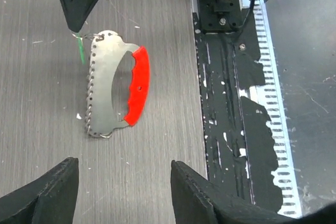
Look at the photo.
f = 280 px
Question: Is the thin strip at pixel (x=81, y=49) positioned to the left or right of the gripper in this frame?
Answer: left

Question: distance from camera to the thin strip at pixel (x=81, y=49) (mm)? Number only.
Answer: 456

